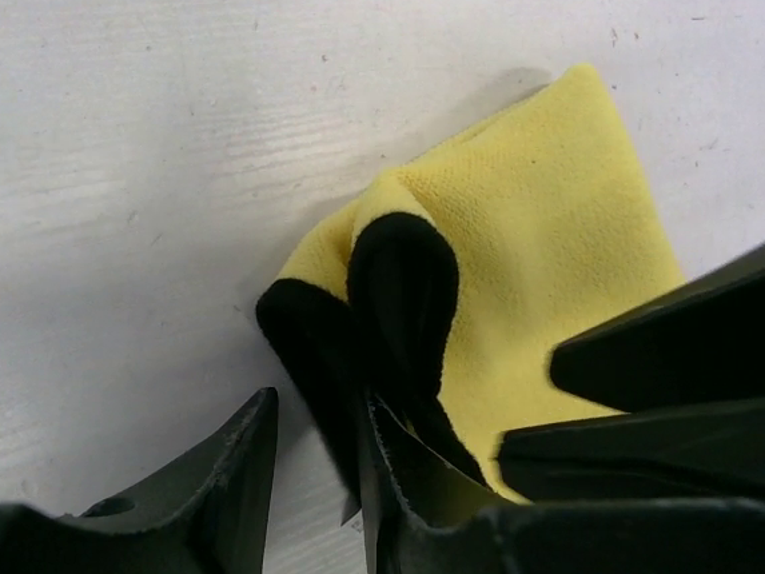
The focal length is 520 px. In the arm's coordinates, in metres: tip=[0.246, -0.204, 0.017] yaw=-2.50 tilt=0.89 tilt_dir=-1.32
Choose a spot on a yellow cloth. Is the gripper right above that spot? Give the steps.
Yellow cloth: pixel (538, 199)
Spot straight below the gripper: (313, 393)
Error right in the picture ≈ 0.069 m
Error up in the picture ≈ 0.059 m
Picture right, in the arm's axes = (cos(yaw), sin(yaw)) = (cos(-2.50), sin(-2.50)) = (-0.801, -0.598)
Picture up, in the arm's axes = (-sin(yaw), cos(yaw)) = (0.598, -0.801)
Move = error right · picture right + error up · picture up = 0.069 · (-0.801, -0.598) + 0.059 · (0.598, -0.801) = (-0.020, -0.089) m
Target = tip + move = (0.246, -0.204) + (-0.020, -0.089) = (0.226, -0.293) m
Distance to move = √((-0.020)² + (-0.089)²) = 0.091 m
Lined up (within 0.02 m)? 0.091 ≥ 0.02, so no
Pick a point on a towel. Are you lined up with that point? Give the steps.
Towel: pixel (431, 298)
Spot straight below the gripper: (313, 393)
Error right in the picture ≈ 0.022 m
Error up in the picture ≈ 0.027 m
Picture right, in the arm's axes = (cos(yaw), sin(yaw)) = (cos(-2.50), sin(-2.50)) = (-0.801, -0.598)
Picture up, in the arm's axes = (-sin(yaw), cos(yaw)) = (0.598, -0.801)
Move = error right · picture right + error up · picture up = 0.022 · (-0.801, -0.598) + 0.027 · (0.598, -0.801) = (-0.001, -0.035) m
Target = tip + move = (0.246, -0.204) + (-0.001, -0.035) = (0.245, -0.239) m
Distance to move = √((-0.001)² + (-0.035)²) = 0.035 m
Lined up (within 0.02 m)? 0.035 ≥ 0.02, so no
